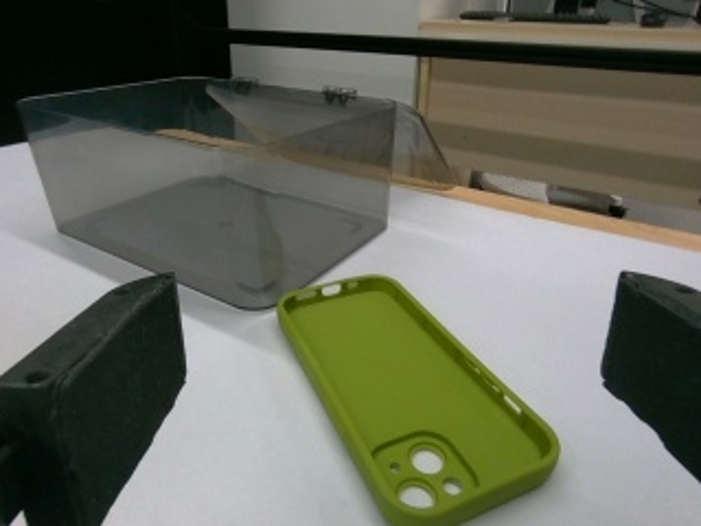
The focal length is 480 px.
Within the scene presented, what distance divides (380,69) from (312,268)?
4.412ft

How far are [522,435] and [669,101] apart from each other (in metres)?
1.287

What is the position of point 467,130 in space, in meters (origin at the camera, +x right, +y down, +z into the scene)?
(0.360, -0.407, 1.458)

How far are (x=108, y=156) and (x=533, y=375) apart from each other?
270 millimetres

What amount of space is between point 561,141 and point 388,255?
1.191 metres

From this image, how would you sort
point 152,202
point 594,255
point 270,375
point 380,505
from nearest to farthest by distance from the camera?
1. point 380,505
2. point 270,375
3. point 152,202
4. point 594,255

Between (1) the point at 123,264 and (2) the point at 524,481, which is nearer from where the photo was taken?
(2) the point at 524,481

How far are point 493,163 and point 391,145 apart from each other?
3.976 ft

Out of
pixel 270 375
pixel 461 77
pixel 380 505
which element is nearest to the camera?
pixel 380 505

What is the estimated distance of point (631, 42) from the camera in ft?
3.706

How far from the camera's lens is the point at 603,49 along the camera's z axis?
3.052 feet

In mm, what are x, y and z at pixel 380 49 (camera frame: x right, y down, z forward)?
(72, -520, 1155)

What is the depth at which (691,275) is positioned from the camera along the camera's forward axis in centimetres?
32.5

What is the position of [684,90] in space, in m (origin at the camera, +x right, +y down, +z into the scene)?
(0.806, -0.415, 1.137)

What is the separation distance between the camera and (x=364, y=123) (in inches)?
12.04

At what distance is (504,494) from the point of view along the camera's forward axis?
170 mm

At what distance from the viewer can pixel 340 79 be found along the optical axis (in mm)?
1579

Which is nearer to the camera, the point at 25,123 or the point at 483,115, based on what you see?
the point at 25,123

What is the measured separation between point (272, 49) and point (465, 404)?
1.697 meters

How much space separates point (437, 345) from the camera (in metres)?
0.253

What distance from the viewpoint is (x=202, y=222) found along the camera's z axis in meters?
0.264

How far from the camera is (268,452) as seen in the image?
191 millimetres

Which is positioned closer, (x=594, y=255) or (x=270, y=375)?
(x=270, y=375)
